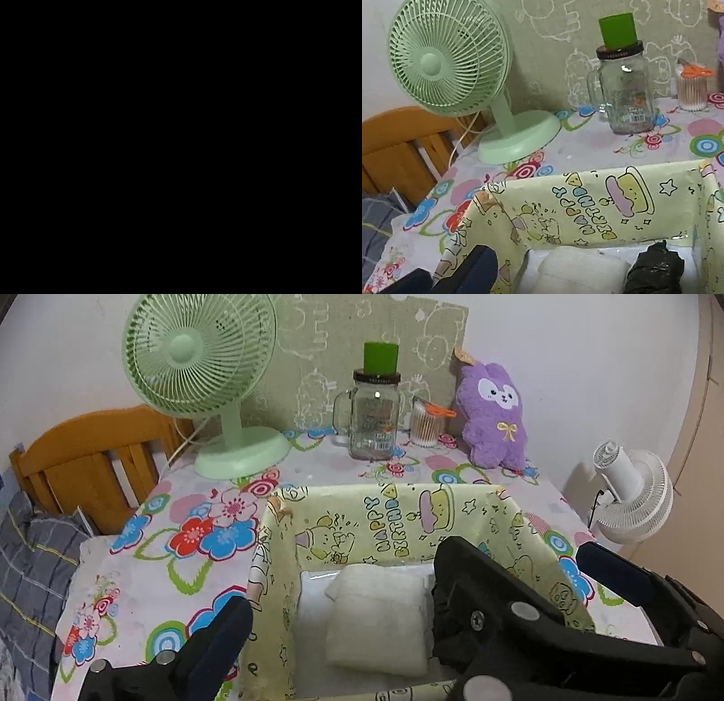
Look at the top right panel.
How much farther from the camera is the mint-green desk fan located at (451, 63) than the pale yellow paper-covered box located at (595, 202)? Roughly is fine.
0.15 meters more distance.
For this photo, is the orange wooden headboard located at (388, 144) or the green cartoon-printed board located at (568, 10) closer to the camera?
That would be the green cartoon-printed board.
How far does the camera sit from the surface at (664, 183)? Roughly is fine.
I'd estimate 0.19 meters.
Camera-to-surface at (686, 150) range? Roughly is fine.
Close to 0.34 meters.
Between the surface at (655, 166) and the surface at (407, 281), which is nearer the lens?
The surface at (407, 281) sits closer.
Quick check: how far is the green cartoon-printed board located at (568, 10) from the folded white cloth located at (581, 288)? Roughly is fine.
About 0.47 meters, straight-line.
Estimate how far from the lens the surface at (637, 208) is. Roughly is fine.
0.21 meters, roughly.
